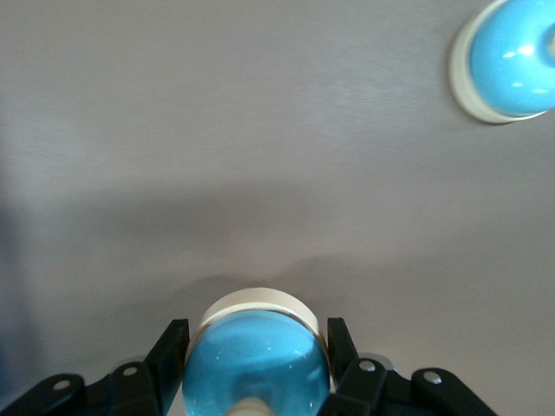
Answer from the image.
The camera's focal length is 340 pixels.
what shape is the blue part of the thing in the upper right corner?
It's a rounded dome.

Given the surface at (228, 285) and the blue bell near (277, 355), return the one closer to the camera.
the blue bell near (277, 355)

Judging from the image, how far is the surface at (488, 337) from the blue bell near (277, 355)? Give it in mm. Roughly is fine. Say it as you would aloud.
one hundred sixty-six millimetres

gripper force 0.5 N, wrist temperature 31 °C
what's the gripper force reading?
The gripper force reads 0.5 N.

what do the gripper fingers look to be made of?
They look like black plastic with metal screws in them.

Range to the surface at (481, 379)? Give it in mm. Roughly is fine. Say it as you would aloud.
two hundred sixteen millimetres

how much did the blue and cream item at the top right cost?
Can't tell its price from the photo.

